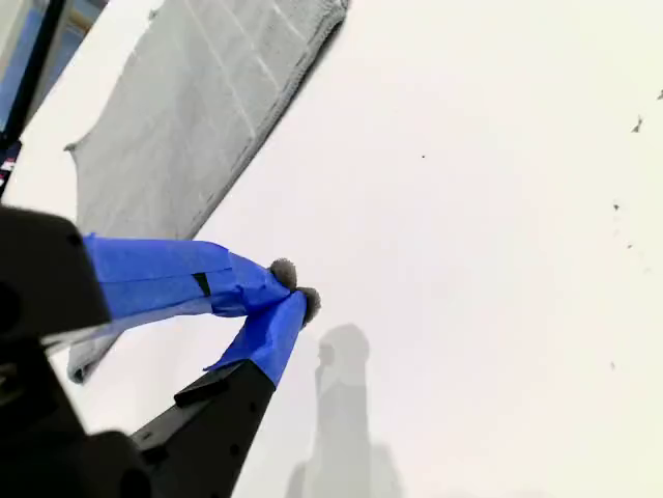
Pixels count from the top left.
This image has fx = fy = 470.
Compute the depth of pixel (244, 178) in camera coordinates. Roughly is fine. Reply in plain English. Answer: The camera is 245 millimeters from pixel (244, 178).
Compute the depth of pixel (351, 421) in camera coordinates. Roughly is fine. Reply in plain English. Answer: The camera is 148 millimeters from pixel (351, 421).
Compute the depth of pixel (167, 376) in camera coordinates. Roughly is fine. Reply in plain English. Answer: The camera is 238 millimeters from pixel (167, 376).
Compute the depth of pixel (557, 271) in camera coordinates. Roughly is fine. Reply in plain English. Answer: The camera is 116 millimeters from pixel (557, 271).
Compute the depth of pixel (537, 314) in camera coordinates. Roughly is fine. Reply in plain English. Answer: The camera is 117 millimeters from pixel (537, 314).
